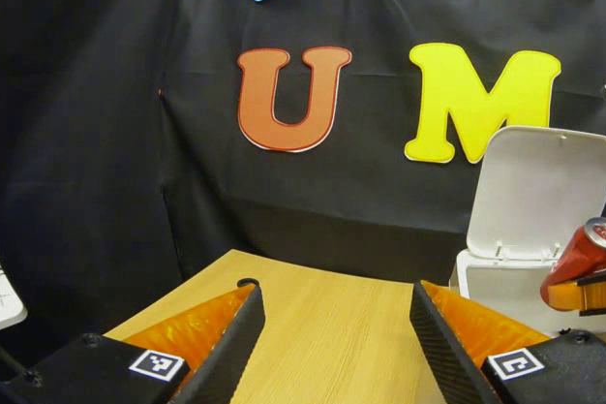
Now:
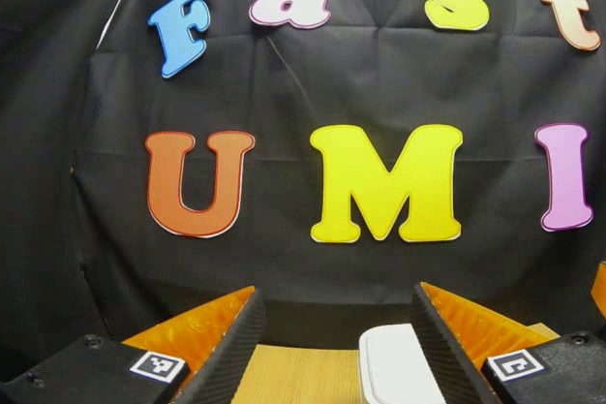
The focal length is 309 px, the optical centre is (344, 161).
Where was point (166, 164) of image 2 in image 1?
[258, 79]
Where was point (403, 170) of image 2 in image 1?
[501, 93]
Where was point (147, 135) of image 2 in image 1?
[240, 53]
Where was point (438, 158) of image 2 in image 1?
[536, 84]
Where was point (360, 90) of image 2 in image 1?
[460, 12]
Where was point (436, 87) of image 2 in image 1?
[533, 18]
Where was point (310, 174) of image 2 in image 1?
[407, 90]
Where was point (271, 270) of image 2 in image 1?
[359, 189]
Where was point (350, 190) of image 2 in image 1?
[448, 108]
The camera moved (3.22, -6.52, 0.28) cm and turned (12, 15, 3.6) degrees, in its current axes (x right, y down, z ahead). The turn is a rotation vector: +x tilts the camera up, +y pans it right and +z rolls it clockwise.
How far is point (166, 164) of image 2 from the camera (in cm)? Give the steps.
In image 1: (258, 79)
Lens distortion: too large to triangulate
Depth by eye ≈ 67.1 cm
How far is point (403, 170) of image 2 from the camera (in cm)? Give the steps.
In image 1: (501, 93)
Lens distortion: too large to triangulate
Depth by eye ≈ 67.6 cm
